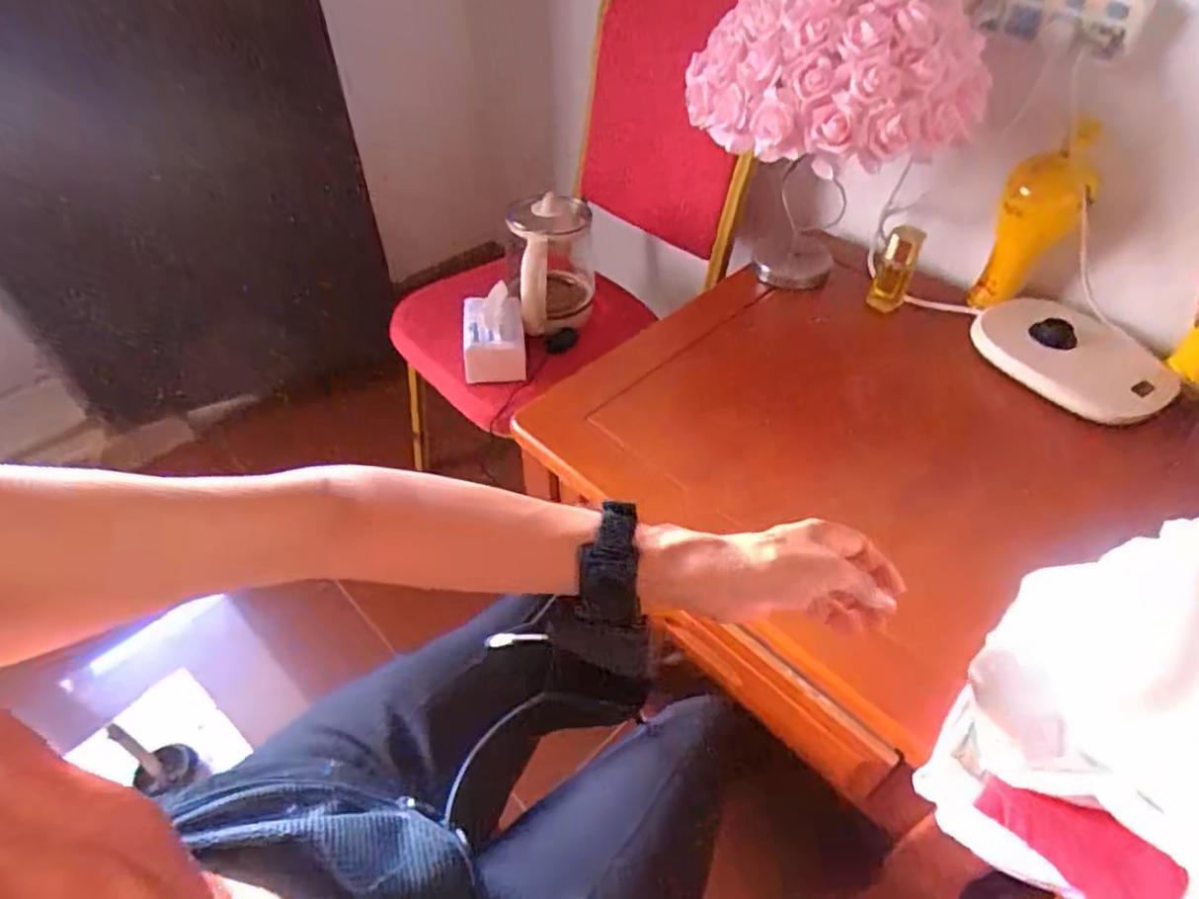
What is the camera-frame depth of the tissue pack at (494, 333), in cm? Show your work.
Opposite edges: (498, 281), (505, 383)
Physical size parallel to the image plane ≈ 15.3 cm
Size in pixels = √((505 − 498)² + (383 − 281)²) = 102 px
Focal length ≈ 670 px
Depth = focal length × physical size / size in pixels = 670 × 15.3 / 102 = 100.5 cm
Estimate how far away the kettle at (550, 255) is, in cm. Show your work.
Opposite edges: (547, 192), (554, 332)
Physical size parallel to the image plane ≈ 22.7 cm
Size in pixels = √((554 − 547)² + (332 − 192)²) = 140 px
Depth = focal length × physical size / size in pixels = 670 × 22.7 / 140 = 108.6 cm
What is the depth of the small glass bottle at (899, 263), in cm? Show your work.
Opposite edges: (906, 224), (877, 311)
Physical size parallel to the image plane ≈ 12.5 cm
Size in pixels = √((906 − 877)² + (311 − 224)²) = 92 px
Depth = focal length × physical size / size in pixels = 670 × 12.5 / 92 = 91.0 cm
